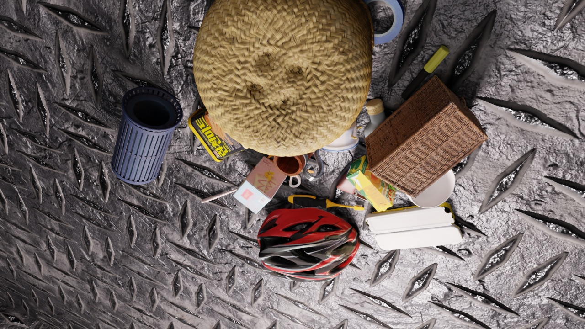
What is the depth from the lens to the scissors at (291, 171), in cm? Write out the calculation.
Edge pixels: (267, 157), (308, 157)
True size across the view ~ 10.1 cm
Size in pixels = 308 - 267 = 41 px
Focal length ~ 420 px
Depth = focal length * true size / size in pixels = 420 * 10.1 / 41 = 103.5 cm
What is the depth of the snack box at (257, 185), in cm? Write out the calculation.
Edge pixels: (276, 165), (244, 205)
True size across the view ~ 12.8 cm
Size in pixels = sqrt((276 - 244)**2 + (205 - 165)**2) = 51 px
Depth = focal length * true size / size in pixels = 420 * 12.8 / 51 = 105.4 cm
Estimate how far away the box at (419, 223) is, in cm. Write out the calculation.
Edge pixels: (369, 230), (454, 220)
True size across the view ~ 20.7 cm
Size in pixels = sqrt((454 - 369)**2 + (230 - 220)**2) = 86 px
Depth = focal length * true size / size in pixels = 420 * 20.7 / 86 = 101.1 cm
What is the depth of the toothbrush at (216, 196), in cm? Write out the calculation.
Edge pixels: (201, 202), (237, 189)
True size across the view ~ 11.0 cm
Size in pixels = sqrt((237 - 201)**2 + (202 - 189)**2) = 38 px
Depth = focal length * true size / size in pixels = 420 * 11.0 / 38 = 121.6 cm
